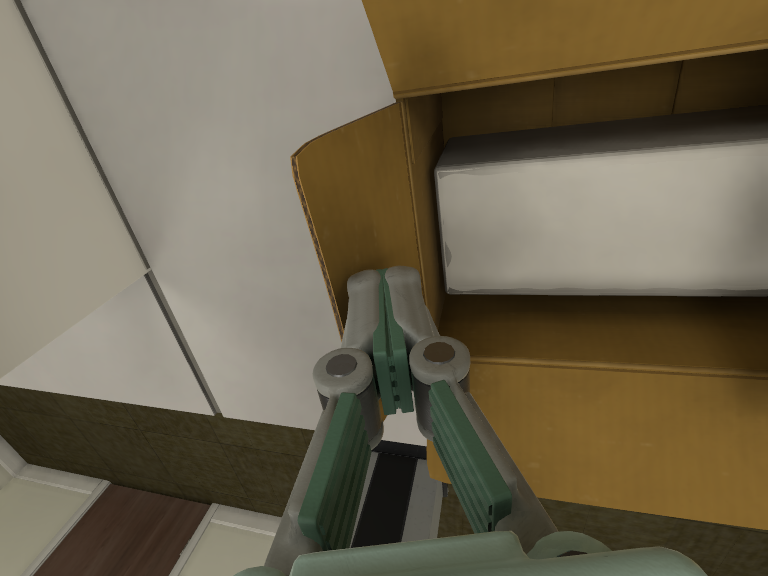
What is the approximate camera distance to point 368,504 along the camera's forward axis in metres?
1.163

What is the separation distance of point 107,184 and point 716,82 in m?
0.417

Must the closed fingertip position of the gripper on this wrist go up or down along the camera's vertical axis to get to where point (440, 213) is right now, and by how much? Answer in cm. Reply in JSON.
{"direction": "up", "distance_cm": 4.9}

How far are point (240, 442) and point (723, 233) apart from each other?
7.051 feet

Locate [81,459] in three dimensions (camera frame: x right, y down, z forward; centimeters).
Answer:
(-193.3, 109.6, 259.6)

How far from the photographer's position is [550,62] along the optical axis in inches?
5.07

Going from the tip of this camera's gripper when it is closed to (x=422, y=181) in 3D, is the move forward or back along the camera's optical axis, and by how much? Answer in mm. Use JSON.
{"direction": "forward", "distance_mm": 52}

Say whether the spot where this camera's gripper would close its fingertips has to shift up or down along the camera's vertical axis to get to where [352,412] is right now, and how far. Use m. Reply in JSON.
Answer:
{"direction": "down", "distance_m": 0.018}

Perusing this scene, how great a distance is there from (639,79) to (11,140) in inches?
15.18

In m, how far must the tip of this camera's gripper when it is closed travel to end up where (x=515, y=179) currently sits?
0.101

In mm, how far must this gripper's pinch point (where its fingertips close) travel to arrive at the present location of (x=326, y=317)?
230

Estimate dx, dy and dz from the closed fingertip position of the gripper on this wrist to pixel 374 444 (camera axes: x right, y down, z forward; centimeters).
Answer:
(-0.4, 3.1, -2.8)

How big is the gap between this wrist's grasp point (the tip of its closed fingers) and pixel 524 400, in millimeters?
103

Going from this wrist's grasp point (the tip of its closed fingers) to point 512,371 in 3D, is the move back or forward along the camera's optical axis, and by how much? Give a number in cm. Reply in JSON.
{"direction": "forward", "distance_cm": 6.6}

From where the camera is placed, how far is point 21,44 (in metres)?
0.275

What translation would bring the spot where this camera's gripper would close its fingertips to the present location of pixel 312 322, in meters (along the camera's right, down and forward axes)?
(-0.066, 0.021, 0.232)

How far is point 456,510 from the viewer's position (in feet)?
6.067

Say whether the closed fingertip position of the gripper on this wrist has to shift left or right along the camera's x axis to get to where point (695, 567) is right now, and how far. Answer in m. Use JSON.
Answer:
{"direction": "right", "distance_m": 0.035}

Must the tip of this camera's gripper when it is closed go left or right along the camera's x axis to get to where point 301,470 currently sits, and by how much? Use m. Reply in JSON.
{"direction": "left", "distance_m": 0.019}

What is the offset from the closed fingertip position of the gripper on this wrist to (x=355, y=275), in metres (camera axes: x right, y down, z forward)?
(-0.011, -0.015, 0.002)
